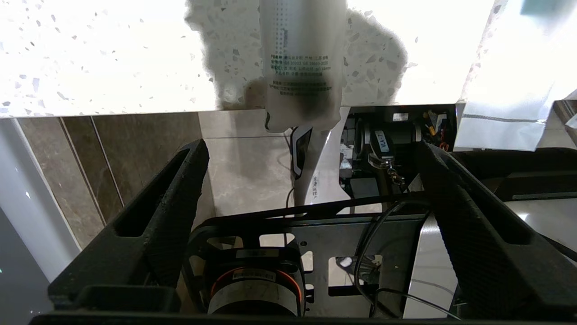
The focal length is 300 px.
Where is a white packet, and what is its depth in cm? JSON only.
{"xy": [303, 24], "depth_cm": 11.6}
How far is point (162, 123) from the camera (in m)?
0.742
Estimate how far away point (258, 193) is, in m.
1.195
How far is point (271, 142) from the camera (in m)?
1.065
